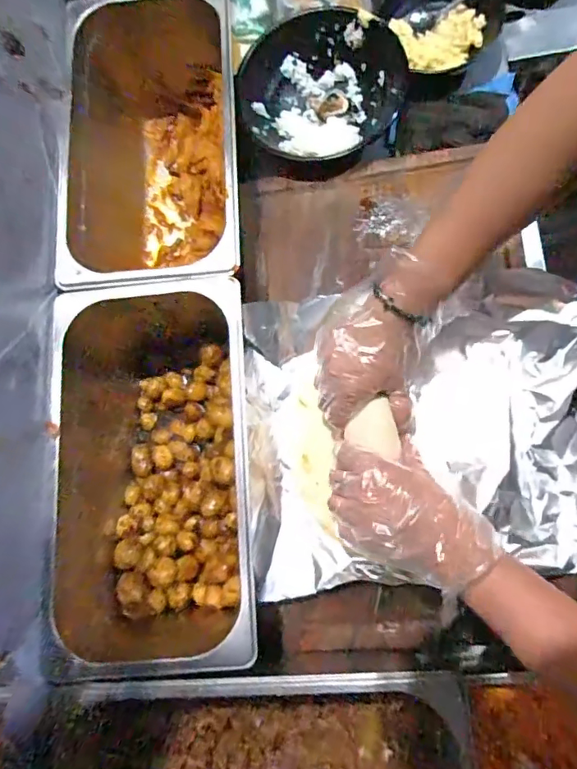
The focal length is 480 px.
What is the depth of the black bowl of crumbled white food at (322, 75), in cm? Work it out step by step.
Edge pixels: (235, 84), (407, 84)
True size ≈ 20.2 cm
Apparent size = 407 - 235 = 172 px
Depth = focal length * true size / apparent size = 480 * 20.2 / 172 = 56.4 cm
